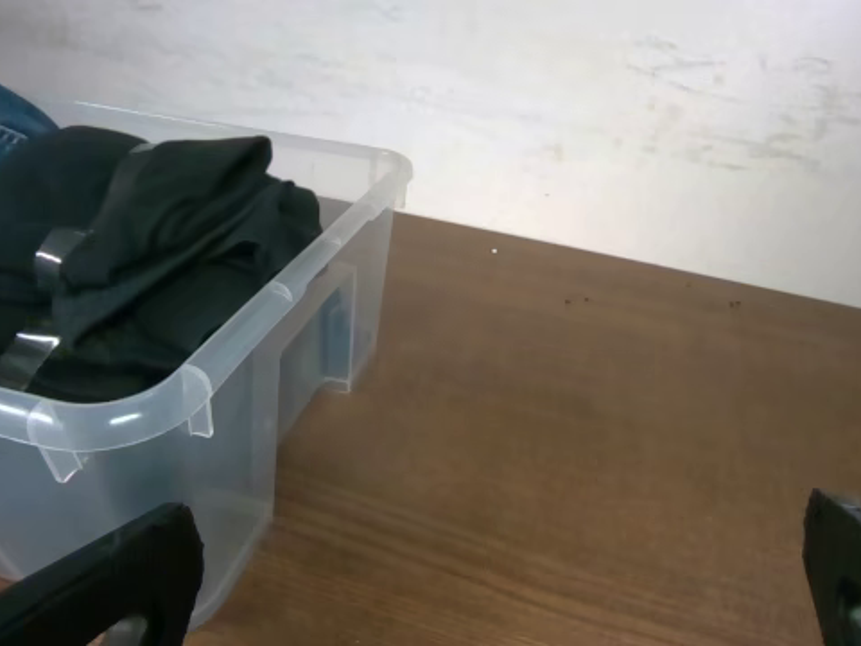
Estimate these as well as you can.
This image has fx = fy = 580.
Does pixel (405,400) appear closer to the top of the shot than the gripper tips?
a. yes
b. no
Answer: a
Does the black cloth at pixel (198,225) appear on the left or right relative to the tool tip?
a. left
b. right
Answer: a
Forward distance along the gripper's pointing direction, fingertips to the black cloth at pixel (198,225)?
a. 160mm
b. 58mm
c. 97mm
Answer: a
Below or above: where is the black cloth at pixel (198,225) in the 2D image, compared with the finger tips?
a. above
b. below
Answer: a
